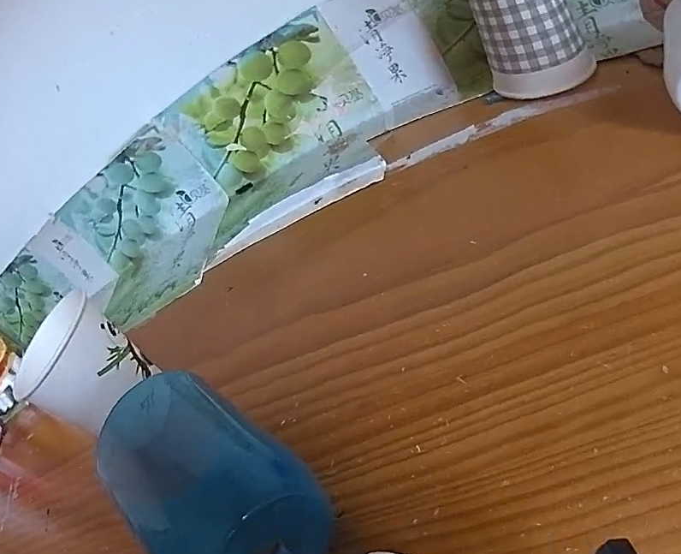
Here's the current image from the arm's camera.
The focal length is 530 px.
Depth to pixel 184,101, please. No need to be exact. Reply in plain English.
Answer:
Roughly 40 cm from the viewpoint.
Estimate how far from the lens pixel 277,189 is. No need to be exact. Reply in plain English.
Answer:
Looks like 41 cm.
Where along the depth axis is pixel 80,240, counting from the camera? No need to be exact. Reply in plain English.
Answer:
That's 49 cm.
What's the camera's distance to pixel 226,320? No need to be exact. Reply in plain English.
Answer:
I'd say 32 cm.
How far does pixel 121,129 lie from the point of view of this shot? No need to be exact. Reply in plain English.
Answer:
41 cm.
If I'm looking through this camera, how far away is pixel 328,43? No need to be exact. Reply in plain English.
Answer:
The depth is 37 cm.
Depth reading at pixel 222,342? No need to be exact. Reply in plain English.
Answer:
I'd say 31 cm.
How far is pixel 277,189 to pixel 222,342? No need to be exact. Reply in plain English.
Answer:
Around 15 cm.
